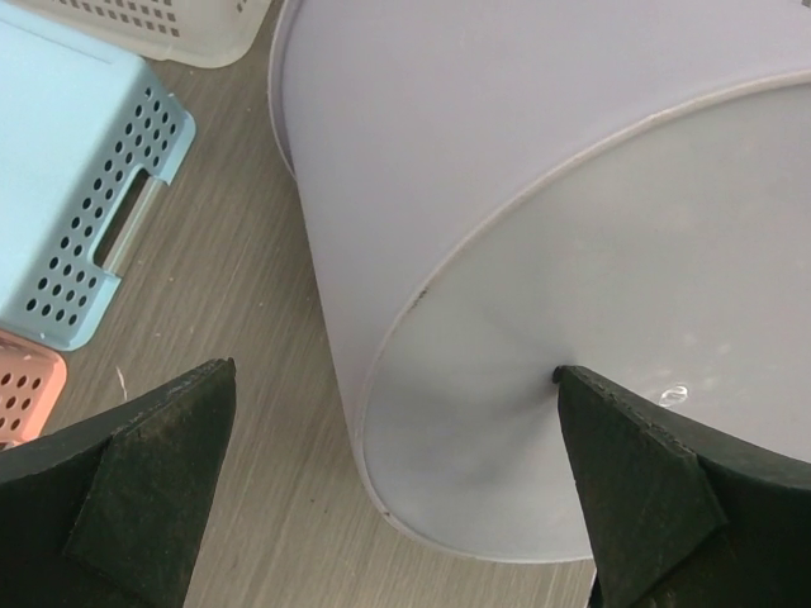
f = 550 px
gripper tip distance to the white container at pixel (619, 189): 7.3 cm
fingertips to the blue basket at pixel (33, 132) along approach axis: 22.0 cm
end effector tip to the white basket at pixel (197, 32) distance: 40.5 cm
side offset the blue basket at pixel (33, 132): left 23.0 cm
